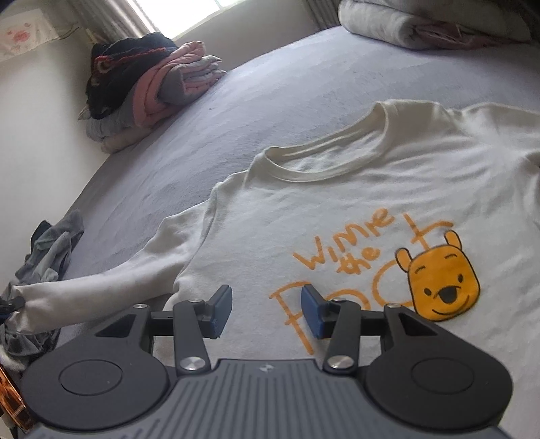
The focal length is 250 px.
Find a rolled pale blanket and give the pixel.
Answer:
(405,24)

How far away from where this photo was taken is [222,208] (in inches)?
10.83

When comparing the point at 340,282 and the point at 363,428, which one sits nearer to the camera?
the point at 363,428

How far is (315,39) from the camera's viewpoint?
86.5 cm

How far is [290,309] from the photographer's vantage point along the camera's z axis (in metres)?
0.163

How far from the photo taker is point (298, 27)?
1652 mm

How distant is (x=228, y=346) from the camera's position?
164 millimetres

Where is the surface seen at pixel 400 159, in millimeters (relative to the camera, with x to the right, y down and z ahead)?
(121, -63, 199)

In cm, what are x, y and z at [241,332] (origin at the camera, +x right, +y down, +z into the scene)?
(-1.8, 7.3, 16.7)

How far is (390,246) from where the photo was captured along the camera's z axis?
0.155 m

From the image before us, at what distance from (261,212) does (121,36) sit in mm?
2637

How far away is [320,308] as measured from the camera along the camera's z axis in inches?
3.87

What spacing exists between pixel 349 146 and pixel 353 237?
11.7 centimetres

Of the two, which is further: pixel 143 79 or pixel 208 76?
pixel 208 76

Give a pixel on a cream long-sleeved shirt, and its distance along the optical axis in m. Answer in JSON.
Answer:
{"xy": [337, 188], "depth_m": 0.215}

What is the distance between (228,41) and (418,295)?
2.478m

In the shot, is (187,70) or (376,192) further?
(187,70)

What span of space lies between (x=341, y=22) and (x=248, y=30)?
4.961ft

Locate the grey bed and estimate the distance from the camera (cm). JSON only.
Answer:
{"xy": [270, 84], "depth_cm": 58.1}

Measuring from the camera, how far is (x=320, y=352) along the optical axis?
0.133 metres
